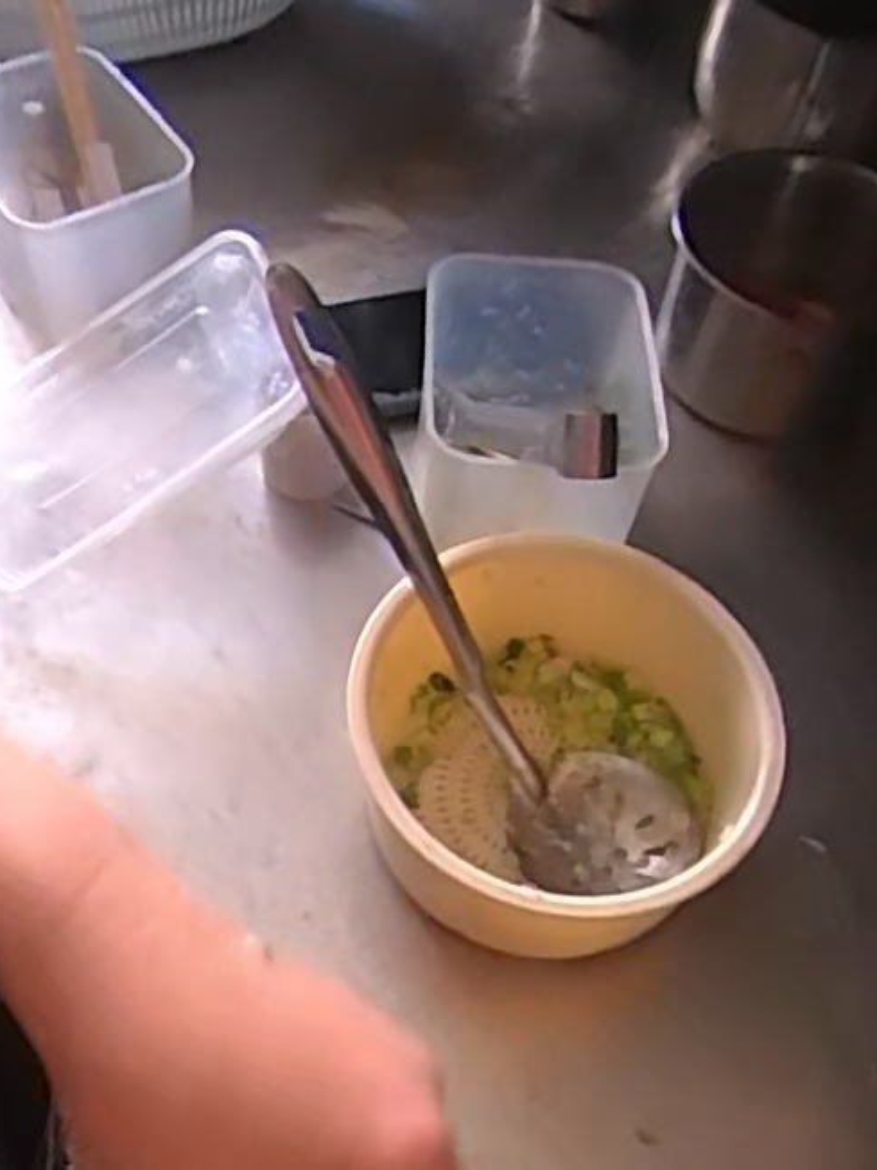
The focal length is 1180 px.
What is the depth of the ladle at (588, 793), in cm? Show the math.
Edges: (266, 273), (696, 862)
Physical size ≈ 26.3 cm
Apparent size = √((696 − 266)² + (862 − 273)²) = 729 px
Depth = focal length × physical size ÷ apparent size = 1180 × 26.3 ÷ 729 = 42.6 cm
